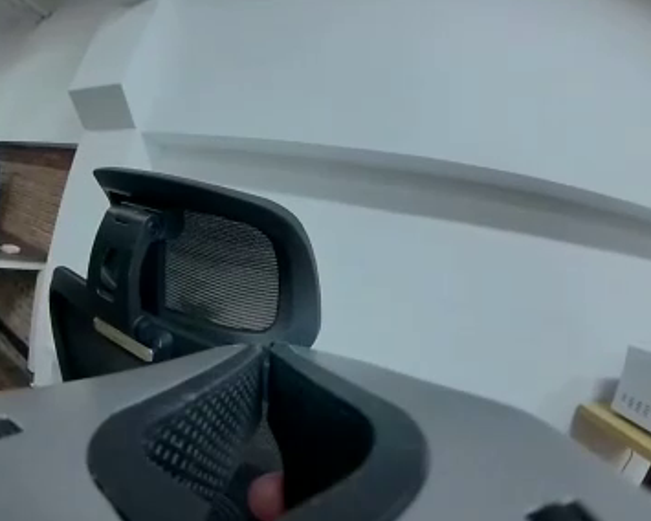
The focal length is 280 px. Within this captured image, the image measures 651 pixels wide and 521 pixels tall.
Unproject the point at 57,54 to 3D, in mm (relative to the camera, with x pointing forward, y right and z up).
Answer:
(1122, -2008, 1517)

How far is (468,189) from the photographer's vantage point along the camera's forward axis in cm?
100.9

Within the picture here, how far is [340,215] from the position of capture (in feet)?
3.448

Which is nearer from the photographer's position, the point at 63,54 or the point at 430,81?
the point at 430,81

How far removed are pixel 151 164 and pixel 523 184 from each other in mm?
1570

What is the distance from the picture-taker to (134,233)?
0.210 m

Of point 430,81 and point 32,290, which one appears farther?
point 32,290

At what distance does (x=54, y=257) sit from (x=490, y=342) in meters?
1.926

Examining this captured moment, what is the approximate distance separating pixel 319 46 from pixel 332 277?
91.6 cm

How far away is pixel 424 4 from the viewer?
86.9 cm

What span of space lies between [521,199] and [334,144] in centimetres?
76.4

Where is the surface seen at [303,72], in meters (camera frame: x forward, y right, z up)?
(0.907, -0.063, 0.715)

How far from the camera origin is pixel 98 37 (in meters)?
0.808

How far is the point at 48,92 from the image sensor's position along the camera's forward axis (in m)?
1.113

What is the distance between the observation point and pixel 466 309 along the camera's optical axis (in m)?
1.007

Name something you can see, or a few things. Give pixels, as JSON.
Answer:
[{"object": "chair", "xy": [200, 266]}]

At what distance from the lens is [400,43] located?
87.8cm
